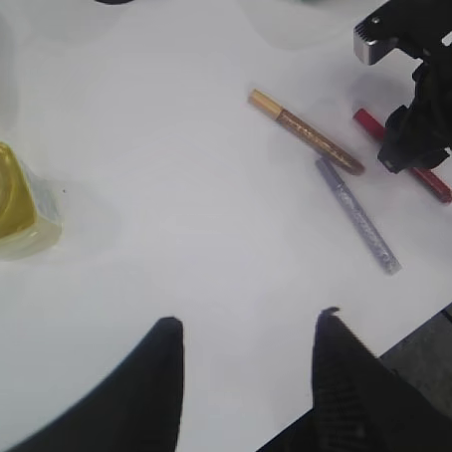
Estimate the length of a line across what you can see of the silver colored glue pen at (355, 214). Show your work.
True size ≈ 13.1 cm
Endpoints: (318, 158), (395, 272)
Apparent size = sqrt((395 - 318)^2 + (272 - 158)^2) = 138 px
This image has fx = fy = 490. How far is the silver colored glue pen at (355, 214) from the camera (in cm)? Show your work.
Depth = focal length * true size / apparent size = 490 * 13.1 / 138 = 46.5 cm
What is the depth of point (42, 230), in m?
0.330
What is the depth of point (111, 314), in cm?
41.3
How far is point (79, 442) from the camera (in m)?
0.069
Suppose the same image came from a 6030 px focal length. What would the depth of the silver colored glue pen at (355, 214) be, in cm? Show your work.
Depth = focal length * true size / apparent size = 6030 * 13.1 / 138 = 572.4 cm
